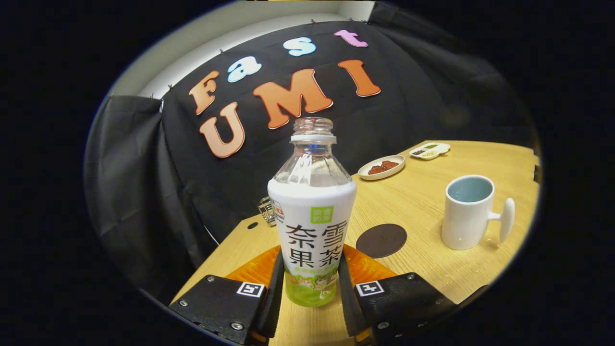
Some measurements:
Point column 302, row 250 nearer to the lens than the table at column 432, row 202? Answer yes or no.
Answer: Yes
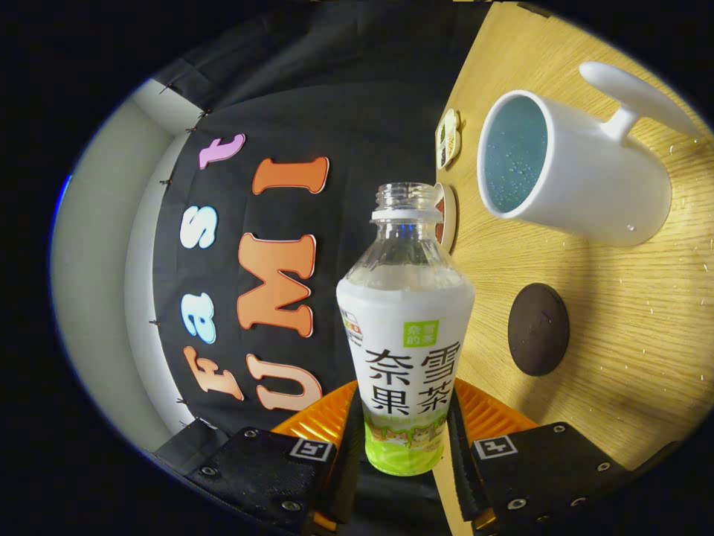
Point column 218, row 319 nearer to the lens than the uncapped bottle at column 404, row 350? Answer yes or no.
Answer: No
